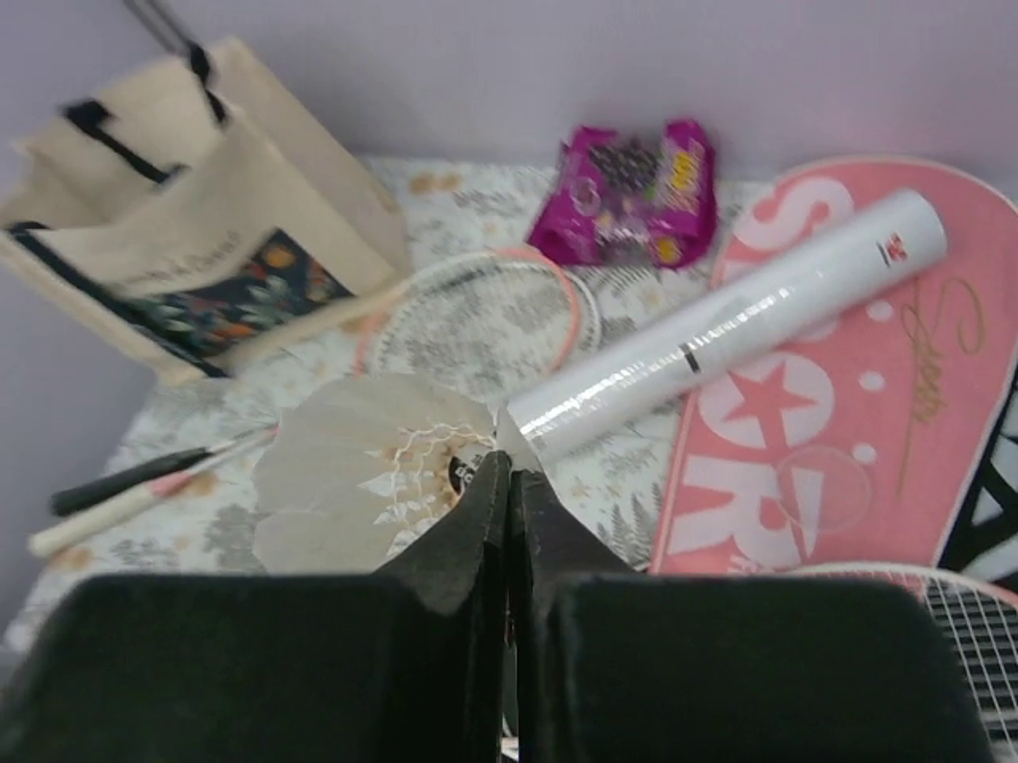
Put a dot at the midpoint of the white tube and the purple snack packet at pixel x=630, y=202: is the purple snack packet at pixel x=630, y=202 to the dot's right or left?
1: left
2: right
1: left
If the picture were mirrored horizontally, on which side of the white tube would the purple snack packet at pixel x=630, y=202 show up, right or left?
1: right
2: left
1: right
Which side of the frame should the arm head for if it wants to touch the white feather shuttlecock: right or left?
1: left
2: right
1: left
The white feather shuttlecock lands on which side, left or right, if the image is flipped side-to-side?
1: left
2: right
2: right
